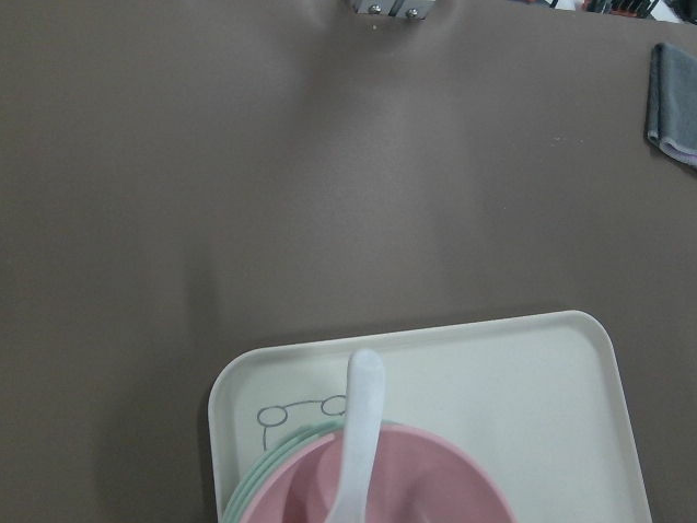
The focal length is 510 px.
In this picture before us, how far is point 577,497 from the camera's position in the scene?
0.368 meters

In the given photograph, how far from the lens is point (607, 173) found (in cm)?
45.6

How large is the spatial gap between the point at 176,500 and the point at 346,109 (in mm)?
283

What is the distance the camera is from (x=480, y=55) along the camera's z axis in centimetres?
43.9

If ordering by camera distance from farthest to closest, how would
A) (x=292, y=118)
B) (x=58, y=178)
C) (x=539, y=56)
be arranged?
(x=539, y=56)
(x=292, y=118)
(x=58, y=178)

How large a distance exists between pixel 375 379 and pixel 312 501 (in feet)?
0.228

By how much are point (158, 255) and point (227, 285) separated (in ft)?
0.149

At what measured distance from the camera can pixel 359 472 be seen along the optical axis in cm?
23.3

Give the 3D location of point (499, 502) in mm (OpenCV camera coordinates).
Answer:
(70, 111, 234)

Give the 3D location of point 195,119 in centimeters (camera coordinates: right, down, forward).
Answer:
(-10.3, -9.5, 34.2)

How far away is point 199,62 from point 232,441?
0.827ft

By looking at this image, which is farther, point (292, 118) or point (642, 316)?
point (642, 316)

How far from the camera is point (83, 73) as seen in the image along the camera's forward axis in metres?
0.325

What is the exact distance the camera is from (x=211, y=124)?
0.345 meters

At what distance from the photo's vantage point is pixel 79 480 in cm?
27.4

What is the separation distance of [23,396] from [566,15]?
0.537 m

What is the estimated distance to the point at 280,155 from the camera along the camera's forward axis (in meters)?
0.356

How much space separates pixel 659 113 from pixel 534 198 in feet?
0.592

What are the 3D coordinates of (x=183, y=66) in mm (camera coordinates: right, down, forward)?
(-113, -134, 349)

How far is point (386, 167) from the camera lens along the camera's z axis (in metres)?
0.382

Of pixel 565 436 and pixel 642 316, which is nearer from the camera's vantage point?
pixel 565 436

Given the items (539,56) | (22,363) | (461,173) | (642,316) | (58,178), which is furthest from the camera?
(539,56)

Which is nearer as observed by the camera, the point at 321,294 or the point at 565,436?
the point at 321,294
